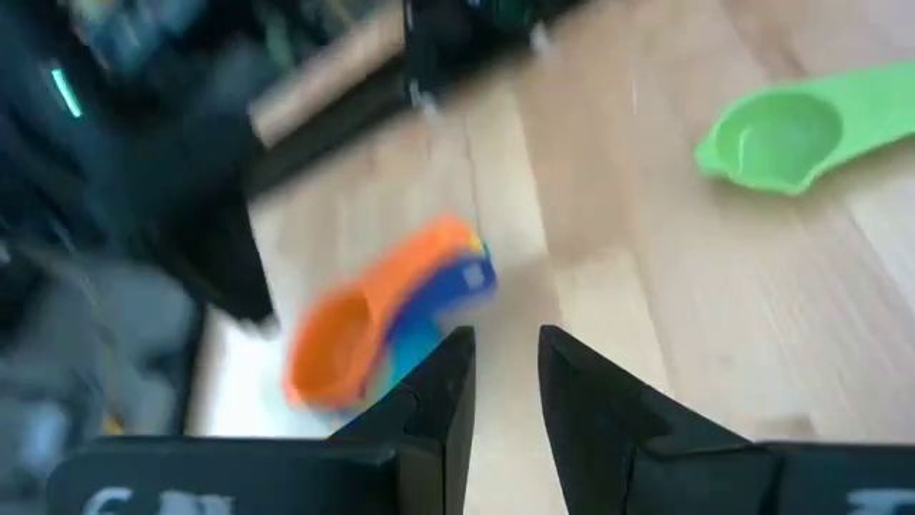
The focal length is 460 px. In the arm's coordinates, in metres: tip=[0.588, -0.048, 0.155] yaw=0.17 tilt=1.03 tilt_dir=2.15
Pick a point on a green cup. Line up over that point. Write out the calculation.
Green cup: at (774, 143)
Spot straight below the gripper: (659, 444)
Offset right in the picture ≈ 0.087 m
Offset up in the picture ≈ 0.124 m
Picture right, in the arm's axes = (cos(yaw), sin(yaw)) = (cos(0.17), sin(0.17)) = (0.986, 0.169)
Picture up, in the arm's axes = (-sin(yaw), cos(yaw)) = (-0.169, 0.986)
Move = offset right × picture right + offset up × picture up = 0.087 × (0.986, 0.169) + 0.124 × (-0.169, 0.986) = (0.065, 0.137) m
New position = tip + move = (0.588, -0.048) + (0.065, 0.137) = (0.653, 0.089) m
Length of the move = √(0.065² + 0.137²) = 0.152 m
Lined up before the move (within 0.02 m)? 0.152 ≥ 0.02, so no
